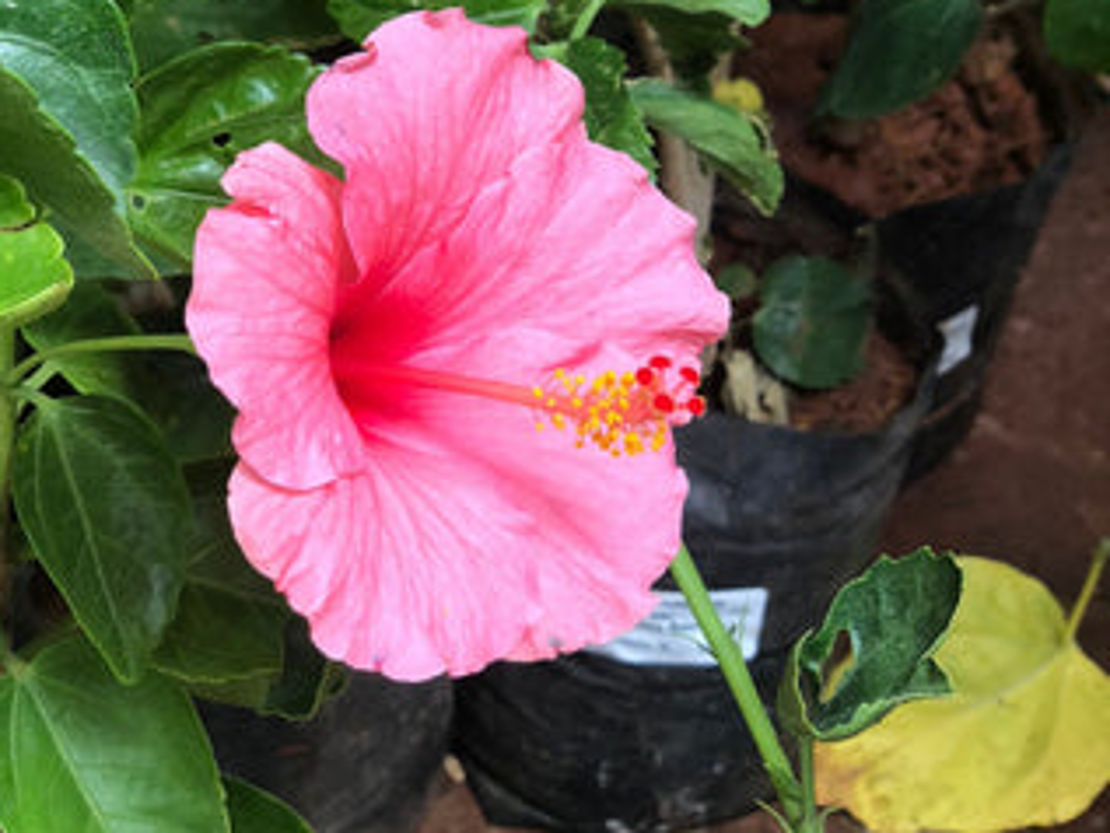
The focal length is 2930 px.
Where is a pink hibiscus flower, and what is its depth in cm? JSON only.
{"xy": [453, 355], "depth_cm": 54.1}
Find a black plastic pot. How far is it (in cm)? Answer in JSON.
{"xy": [646, 680], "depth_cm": 84.2}
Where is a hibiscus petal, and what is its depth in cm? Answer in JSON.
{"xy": [467, 540], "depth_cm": 52.5}
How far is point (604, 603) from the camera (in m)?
0.532
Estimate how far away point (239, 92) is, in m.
0.567
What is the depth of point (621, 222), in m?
0.530
